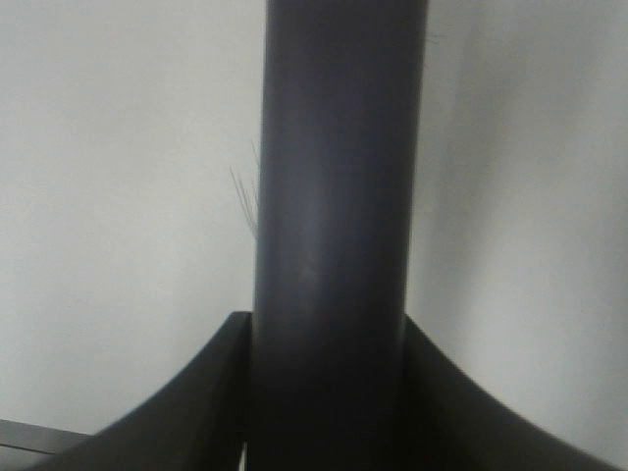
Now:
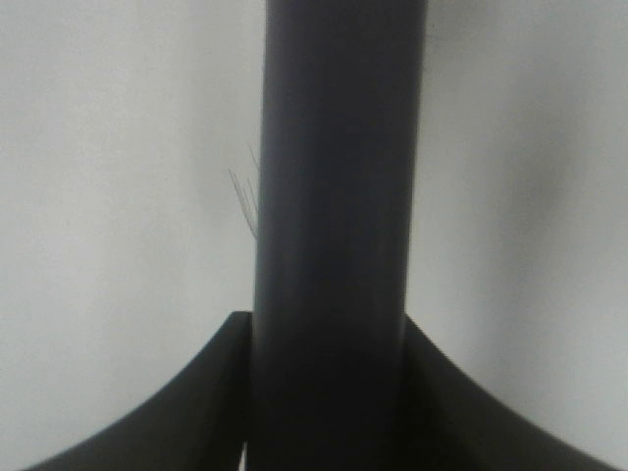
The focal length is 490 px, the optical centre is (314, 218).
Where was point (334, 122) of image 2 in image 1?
moved
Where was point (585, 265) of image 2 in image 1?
out of view
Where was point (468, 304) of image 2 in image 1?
[591, 235]
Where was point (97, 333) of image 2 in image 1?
hidden
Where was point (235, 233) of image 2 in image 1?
hidden
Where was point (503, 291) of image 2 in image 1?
out of view
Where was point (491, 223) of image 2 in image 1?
[623, 157]
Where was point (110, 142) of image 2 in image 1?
hidden
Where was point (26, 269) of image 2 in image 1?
[222, 141]
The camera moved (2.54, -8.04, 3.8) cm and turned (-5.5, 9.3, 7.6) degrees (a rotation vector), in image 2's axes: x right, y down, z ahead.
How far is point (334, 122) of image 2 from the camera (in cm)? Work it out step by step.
Same point in image 1: it moved, so can't triangulate
Depth ≈ 8.5 cm
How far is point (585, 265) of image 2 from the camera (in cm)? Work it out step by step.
Same point in image 1: out of view, so can't triangulate
Depth ≈ 26.2 cm
